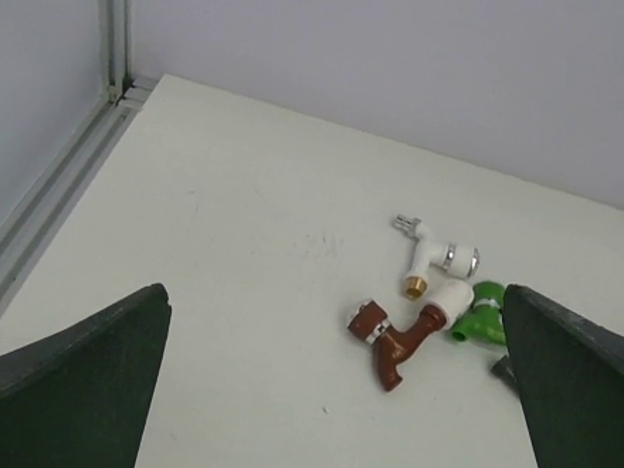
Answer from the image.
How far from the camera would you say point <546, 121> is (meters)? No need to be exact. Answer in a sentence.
Point <546, 121> lies at roughly 0.73 m from the camera.
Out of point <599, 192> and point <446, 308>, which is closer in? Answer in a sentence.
Out of point <599, 192> and point <446, 308>, closest to the camera is point <446, 308>.
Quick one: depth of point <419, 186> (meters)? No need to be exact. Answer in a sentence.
In camera coordinates, point <419, 186> has a depth of 0.74 m.
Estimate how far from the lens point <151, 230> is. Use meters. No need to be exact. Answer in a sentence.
The range from the camera to point <151, 230> is 0.59 m.
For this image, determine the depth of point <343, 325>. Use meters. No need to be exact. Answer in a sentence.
The z-distance from the camera to point <343, 325> is 0.56 m.
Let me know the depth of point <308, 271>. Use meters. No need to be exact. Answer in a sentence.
Point <308, 271> sits 0.60 m from the camera.
